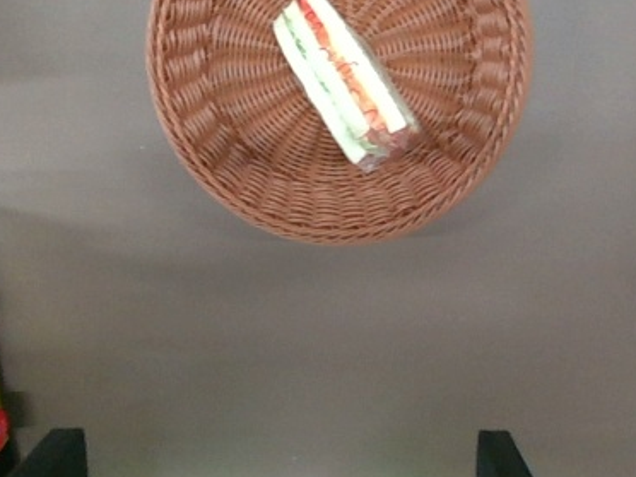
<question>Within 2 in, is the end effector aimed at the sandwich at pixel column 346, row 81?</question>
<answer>no</answer>
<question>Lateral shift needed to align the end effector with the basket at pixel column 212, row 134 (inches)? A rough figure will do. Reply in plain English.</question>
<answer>Measured sideways from the fingers, the position of the basket at pixel column 212, row 134 is 3 in to the left.</answer>
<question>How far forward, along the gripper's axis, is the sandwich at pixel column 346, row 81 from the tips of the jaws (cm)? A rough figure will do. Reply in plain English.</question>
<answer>For the fingertips to be even with the sandwich at pixel column 346, row 81, the arm must advance 32 cm.</answer>
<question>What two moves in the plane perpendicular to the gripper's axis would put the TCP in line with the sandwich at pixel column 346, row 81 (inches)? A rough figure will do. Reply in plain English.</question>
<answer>To center the sandwich at pixel column 346, row 81 on the tool axis, the gripper moves 1 in to the right and 4 in up.</answer>
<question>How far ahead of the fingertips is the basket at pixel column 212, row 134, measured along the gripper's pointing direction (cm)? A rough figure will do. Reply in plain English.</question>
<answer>The axial distance from the jaws to the basket at pixel column 212, row 134 is 41 cm.</answer>
